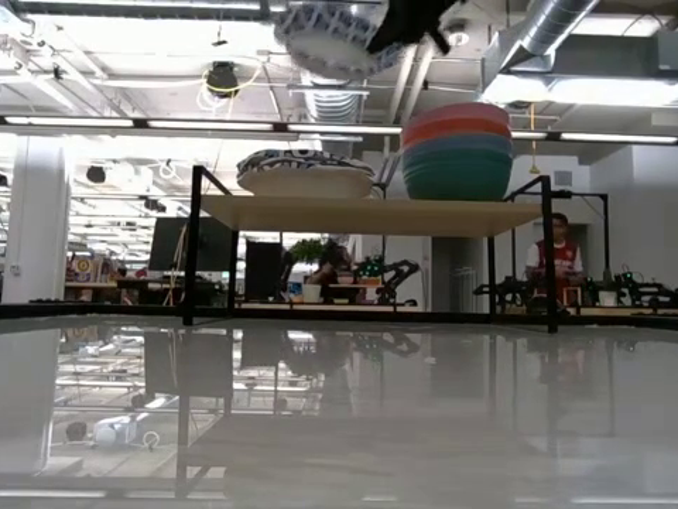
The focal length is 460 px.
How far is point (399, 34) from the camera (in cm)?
64.7
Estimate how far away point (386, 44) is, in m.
0.670
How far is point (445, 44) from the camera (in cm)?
68.7
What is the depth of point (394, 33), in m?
0.643
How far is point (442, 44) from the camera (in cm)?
68.4
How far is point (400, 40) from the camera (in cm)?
66.1
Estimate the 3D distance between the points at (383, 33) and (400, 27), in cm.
3.0
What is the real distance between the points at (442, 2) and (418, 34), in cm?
5.1
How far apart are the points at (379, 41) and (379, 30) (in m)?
0.016
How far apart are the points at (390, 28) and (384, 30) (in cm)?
1.2
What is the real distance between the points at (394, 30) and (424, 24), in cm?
5.8
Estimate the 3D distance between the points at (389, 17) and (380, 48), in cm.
4.2
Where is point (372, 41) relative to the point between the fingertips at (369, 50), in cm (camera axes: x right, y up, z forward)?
0.4, 0.7, -1.1
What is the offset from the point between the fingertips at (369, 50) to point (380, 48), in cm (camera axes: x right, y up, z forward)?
1.6, -0.1, -0.7
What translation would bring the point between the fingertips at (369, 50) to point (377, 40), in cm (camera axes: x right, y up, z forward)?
1.1, 0.5, -2.0
